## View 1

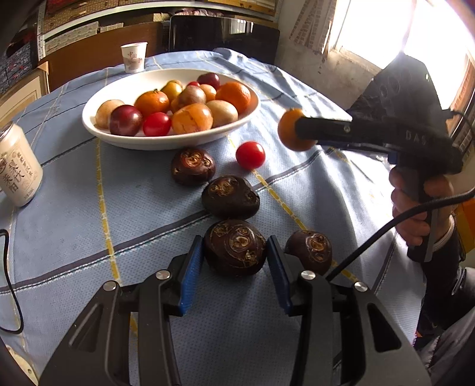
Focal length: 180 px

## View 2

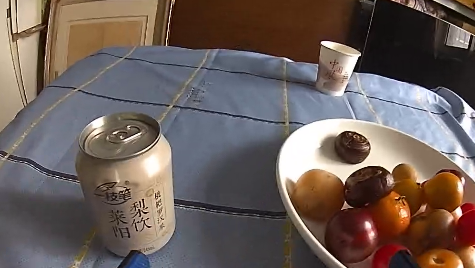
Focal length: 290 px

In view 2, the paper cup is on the right.
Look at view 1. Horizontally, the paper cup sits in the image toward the left.
